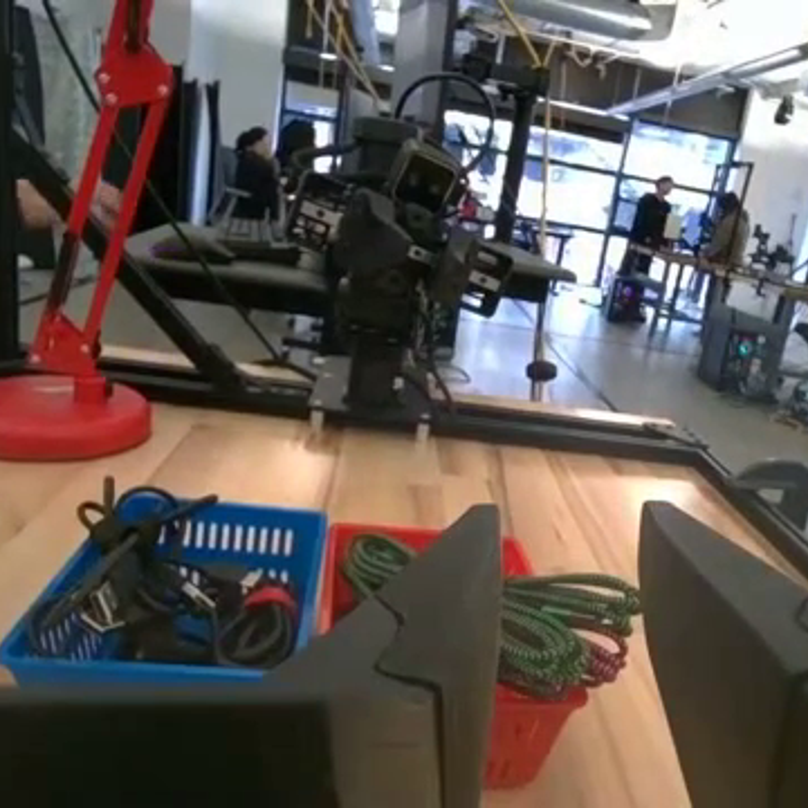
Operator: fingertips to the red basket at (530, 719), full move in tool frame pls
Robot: It's 0.1 cm left, 17.0 cm down and 14.1 cm forward in the gripper's frame.
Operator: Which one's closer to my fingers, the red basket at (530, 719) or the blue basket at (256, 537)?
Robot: The red basket is the closer one.
